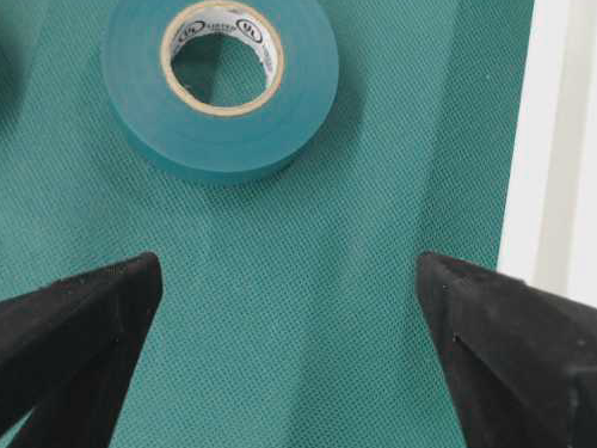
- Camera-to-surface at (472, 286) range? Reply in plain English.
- The surface at (472, 286) sits 12.4 cm from the camera.
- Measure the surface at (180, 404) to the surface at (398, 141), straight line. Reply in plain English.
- A straight line from the surface at (180, 404) to the surface at (398, 141) would be 10.8 cm long.
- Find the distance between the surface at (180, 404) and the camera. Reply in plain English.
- Relative to the camera, the surface at (180, 404) sits at a depth of 22.5 cm.
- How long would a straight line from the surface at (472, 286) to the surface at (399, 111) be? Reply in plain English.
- As the crow flies, the surface at (472, 286) to the surface at (399, 111) is 14.0 cm.
